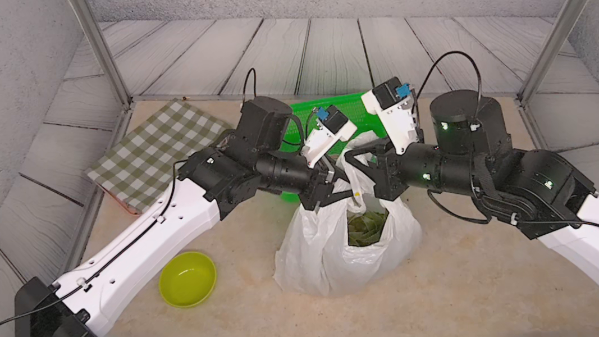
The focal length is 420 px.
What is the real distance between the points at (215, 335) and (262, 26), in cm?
72.4
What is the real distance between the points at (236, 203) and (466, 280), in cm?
59.6
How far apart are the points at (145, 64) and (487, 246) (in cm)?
99.1
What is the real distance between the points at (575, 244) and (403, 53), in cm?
82.0
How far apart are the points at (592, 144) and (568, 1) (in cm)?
34.8
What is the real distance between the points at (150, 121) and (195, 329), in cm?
57.4
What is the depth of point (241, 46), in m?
1.144
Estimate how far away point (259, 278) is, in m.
0.895
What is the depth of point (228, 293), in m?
0.875
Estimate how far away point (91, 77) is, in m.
1.104
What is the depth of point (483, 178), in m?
0.447
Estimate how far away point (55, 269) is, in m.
0.943
